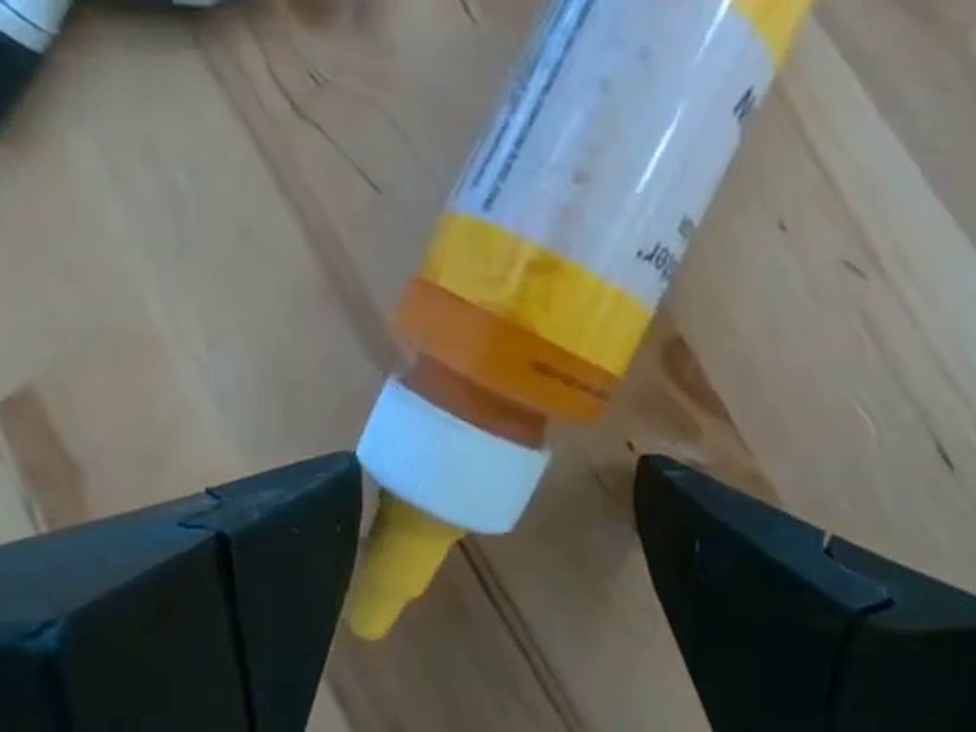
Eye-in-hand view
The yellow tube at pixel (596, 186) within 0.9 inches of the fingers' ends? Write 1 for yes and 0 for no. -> 0
